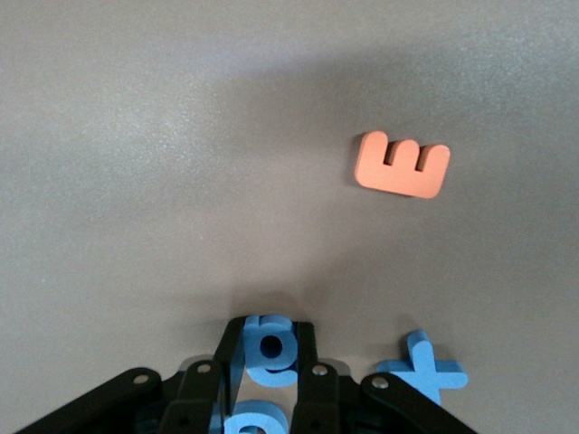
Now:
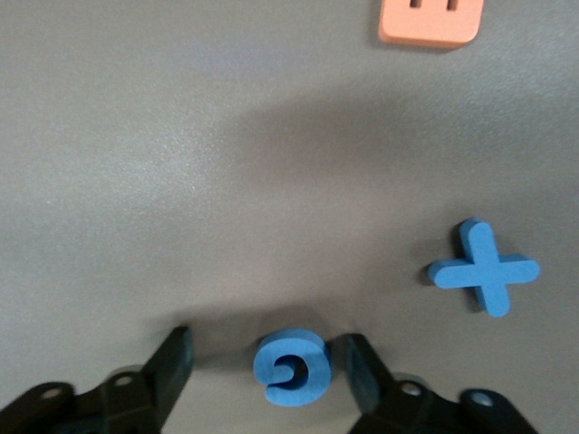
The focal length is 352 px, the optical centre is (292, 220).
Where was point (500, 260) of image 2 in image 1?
[437, 370]
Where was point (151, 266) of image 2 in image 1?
[138, 341]
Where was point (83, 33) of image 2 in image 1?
[86, 143]
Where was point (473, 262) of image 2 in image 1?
[414, 369]
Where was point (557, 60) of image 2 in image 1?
[505, 214]
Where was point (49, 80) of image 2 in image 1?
[52, 179]
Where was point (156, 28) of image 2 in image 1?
[155, 146]
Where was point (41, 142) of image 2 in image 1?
[41, 230]
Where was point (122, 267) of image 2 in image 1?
[112, 339]
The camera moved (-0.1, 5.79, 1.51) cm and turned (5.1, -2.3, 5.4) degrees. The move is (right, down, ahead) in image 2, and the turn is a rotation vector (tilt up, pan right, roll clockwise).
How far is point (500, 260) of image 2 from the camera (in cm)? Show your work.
Match in image 1: (437, 370)
Lens distortion: small
Corrected for the turn = (437, 370) rotated by (-5.1, 2.3, -5.4) degrees = (476, 396)
Parallax in y = 396 - 260 = 136 px
Pixels from centre = 396 - 220 = 176 px
Depth = (focal length * move down - pixels from centre * move ahead) / parallax = (352 * 5.79 - 176 * 1.51) / 136 = (2038.08 - 265.76) / 136 = 1772.32 / 136 = 13.0 cm
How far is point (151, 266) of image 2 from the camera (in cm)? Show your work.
Match in image 1: (138, 341)
Lens distortion: small
Corrected for the turn = (138, 341) rotated by (-5.1, 2.3, -5.4) degrees = (163, 389)
Parallax in y = 389 - 266 = 123 px
Pixels from centre = 389 - 220 = 169 px
Depth = (focal length * move down - pixels from centre * move ahead) / parallax = (352 * 5.79 - 169 * 1.51) / 123 = (2038.08 - 255.19) / 123 = 1782.89 / 123 = 14.5 cm
